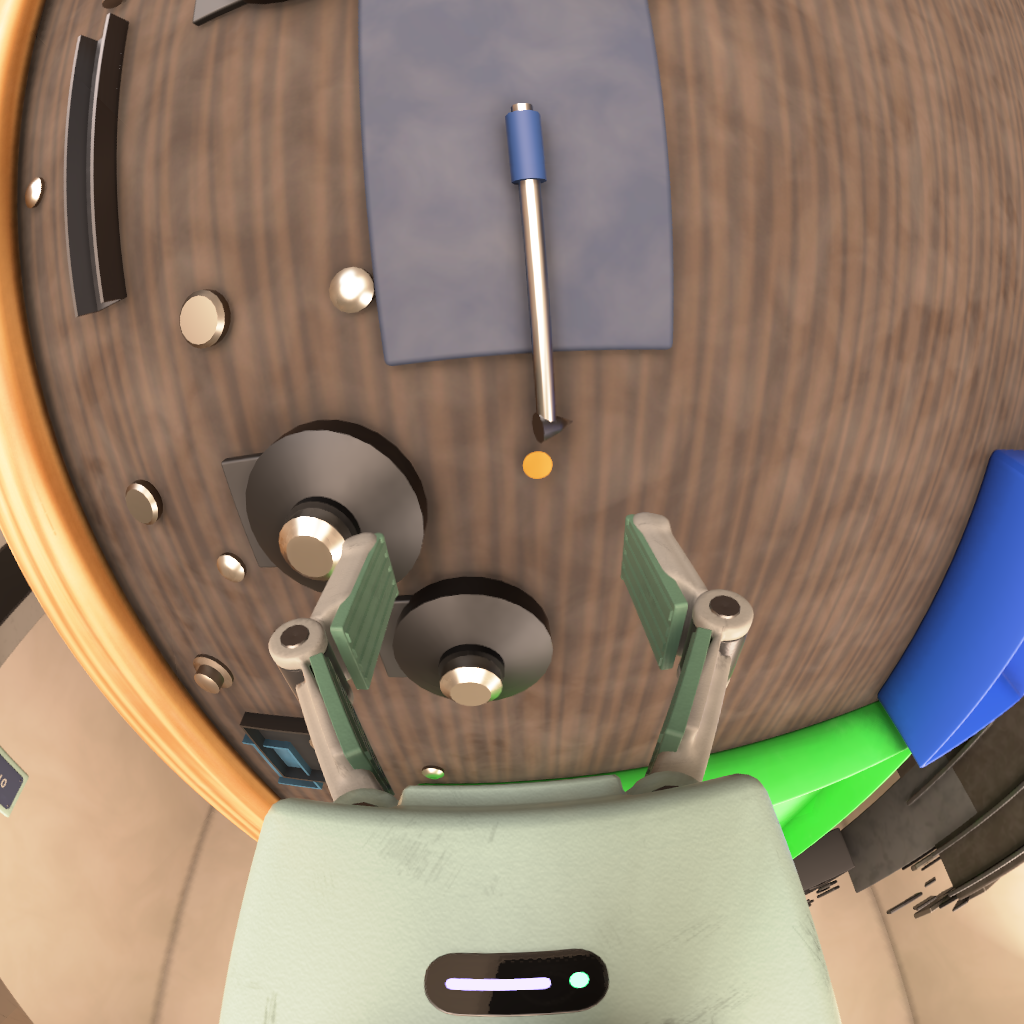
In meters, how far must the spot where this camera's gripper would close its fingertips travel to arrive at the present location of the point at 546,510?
0.131

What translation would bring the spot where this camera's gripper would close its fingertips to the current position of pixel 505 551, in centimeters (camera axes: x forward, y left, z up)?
(14.1, 0.3, -0.7)

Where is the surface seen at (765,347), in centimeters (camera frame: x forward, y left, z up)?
(21.5, -14.6, 9.5)

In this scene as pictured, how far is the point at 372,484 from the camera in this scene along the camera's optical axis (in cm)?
22.1

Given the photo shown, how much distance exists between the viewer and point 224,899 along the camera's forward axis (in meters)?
1.087

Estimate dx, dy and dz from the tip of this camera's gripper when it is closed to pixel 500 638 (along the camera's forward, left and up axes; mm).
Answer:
(138, 6, -62)

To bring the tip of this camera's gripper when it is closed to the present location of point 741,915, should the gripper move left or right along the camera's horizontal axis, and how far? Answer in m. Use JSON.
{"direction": "right", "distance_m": 0.027}

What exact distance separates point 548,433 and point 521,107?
161mm

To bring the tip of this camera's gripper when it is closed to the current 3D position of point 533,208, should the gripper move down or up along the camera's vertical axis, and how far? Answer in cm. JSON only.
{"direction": "up", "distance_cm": 15.2}

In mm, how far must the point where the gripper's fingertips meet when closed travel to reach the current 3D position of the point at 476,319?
129

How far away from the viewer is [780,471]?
0.835 ft

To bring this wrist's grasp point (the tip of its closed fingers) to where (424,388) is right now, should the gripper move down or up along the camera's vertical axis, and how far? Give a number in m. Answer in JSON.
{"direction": "up", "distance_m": 0.083}

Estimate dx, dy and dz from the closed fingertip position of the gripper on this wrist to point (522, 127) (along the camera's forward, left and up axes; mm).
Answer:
(7, -6, 185)

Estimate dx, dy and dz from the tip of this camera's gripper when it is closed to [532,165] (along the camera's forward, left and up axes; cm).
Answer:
(1.6, -1.0, 16.8)

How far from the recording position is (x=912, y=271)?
181 mm

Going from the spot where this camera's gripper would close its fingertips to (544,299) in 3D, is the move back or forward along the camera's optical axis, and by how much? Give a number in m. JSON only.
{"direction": "forward", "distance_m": 0.051}

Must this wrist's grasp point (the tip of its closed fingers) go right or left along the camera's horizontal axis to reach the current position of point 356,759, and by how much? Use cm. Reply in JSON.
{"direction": "left", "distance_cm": 2.7}

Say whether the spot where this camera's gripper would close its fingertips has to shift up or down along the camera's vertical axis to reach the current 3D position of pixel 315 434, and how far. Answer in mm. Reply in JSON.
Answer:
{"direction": "up", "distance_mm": 57}
